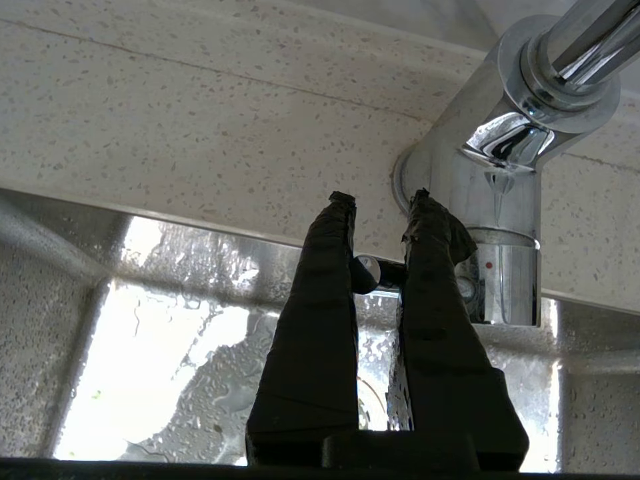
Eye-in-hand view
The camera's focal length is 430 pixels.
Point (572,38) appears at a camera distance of 14.2cm.
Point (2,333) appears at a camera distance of 29.0cm.
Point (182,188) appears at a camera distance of 25.8cm.
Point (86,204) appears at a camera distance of 25.3cm.
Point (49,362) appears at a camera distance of 35.2cm.
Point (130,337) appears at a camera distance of 41.5cm.
